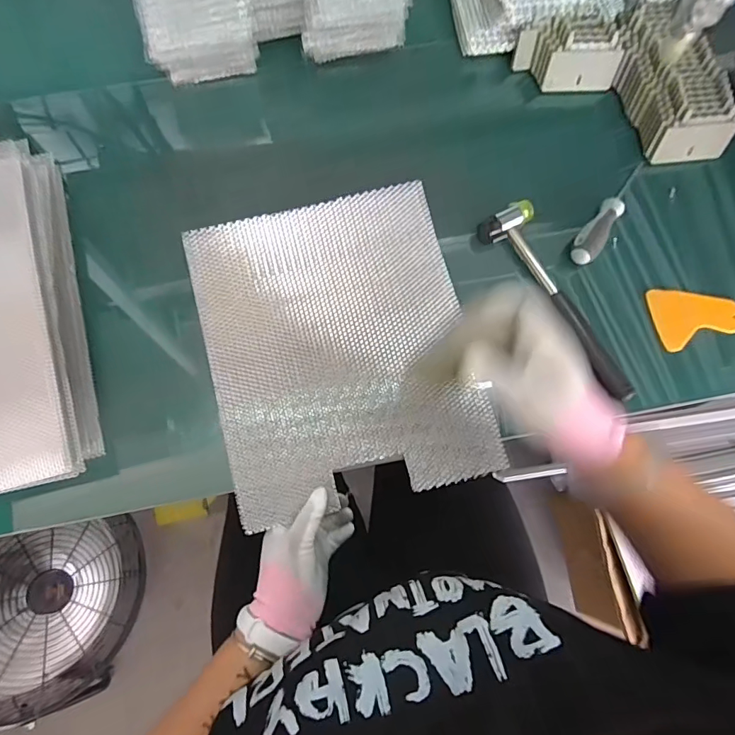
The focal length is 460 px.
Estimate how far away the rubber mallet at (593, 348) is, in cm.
50.1
